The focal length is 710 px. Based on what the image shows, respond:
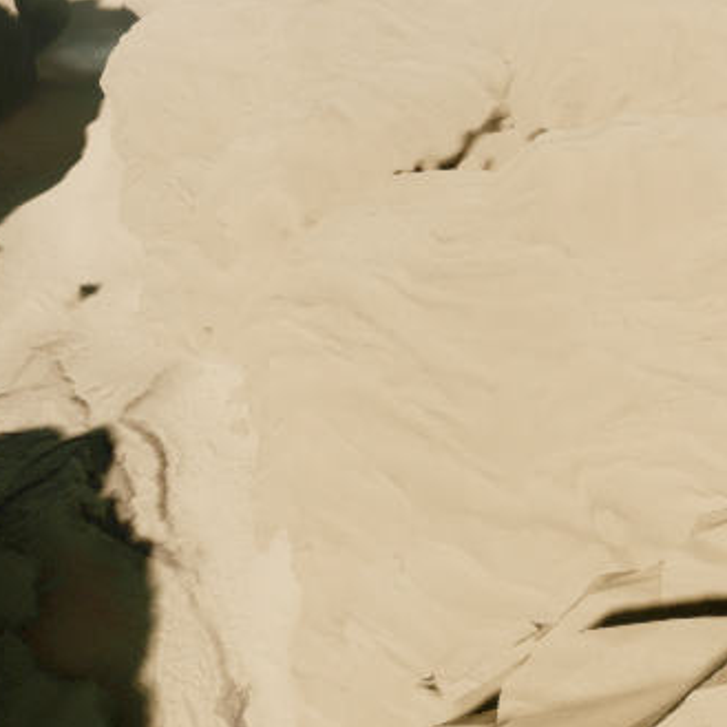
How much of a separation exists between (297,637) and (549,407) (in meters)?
11.5

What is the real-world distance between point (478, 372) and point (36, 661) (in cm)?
1660

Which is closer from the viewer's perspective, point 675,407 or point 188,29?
point 675,407

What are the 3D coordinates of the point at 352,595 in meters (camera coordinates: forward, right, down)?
(20.52, -0.11, 6.17)

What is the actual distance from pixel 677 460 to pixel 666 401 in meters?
1.34

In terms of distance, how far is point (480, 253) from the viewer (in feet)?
69.1

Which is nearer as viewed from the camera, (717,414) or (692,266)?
(717,414)

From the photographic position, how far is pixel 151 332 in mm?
37569

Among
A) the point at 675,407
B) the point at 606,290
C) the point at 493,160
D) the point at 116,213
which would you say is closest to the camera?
the point at 675,407

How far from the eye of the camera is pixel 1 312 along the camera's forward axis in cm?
4174

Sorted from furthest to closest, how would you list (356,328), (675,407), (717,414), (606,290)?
(356,328) > (606,290) > (675,407) > (717,414)

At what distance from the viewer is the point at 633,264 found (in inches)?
716

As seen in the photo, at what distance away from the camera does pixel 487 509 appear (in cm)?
1951

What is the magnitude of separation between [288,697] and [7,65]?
50897 mm

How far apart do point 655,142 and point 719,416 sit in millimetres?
7827

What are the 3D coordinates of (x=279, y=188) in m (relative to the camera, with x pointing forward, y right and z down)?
(28.56, -3.21, -7.10)

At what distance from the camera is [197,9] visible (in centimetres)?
4156

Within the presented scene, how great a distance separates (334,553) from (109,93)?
3412 centimetres

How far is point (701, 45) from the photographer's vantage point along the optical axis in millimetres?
21016

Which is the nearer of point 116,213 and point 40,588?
point 40,588

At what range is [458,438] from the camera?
65.7 ft

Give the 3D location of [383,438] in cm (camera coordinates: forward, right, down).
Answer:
(2142, 73, 210)

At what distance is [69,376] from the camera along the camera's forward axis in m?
36.9
